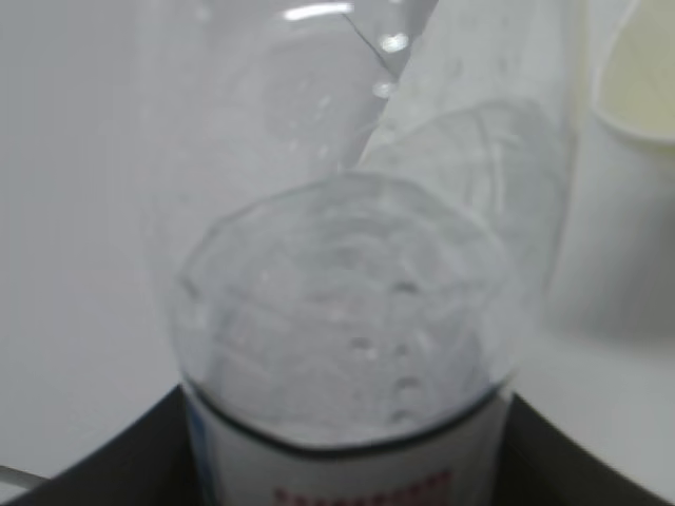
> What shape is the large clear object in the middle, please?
Roughly cylindrical, with a rounded outline
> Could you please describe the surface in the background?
It is a plain, pale grey or whitish surface.
> What's the camera depth reading for the spot at pixel column 15, row 434? Reply in plain English.
About 30.4 cm.
> The spot at pixel column 598, row 234 to the spot at pixel column 608, row 411, how far? Reply in plain English.
Just about 8.2 cm.
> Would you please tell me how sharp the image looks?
The image is rather blurry, with soft edges and little fine detail.
